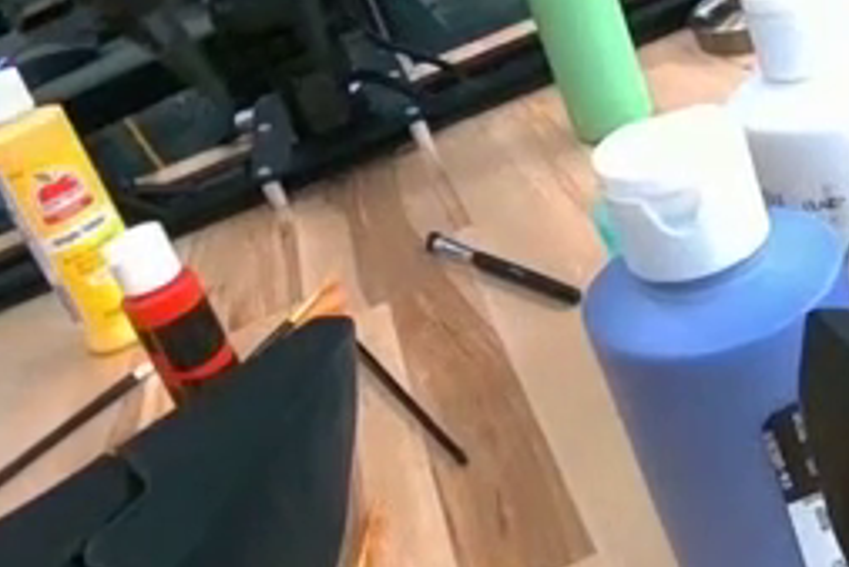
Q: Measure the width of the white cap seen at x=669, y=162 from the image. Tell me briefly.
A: 26 millimetres
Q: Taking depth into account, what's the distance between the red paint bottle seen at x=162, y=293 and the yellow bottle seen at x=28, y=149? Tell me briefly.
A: About 169 millimetres.
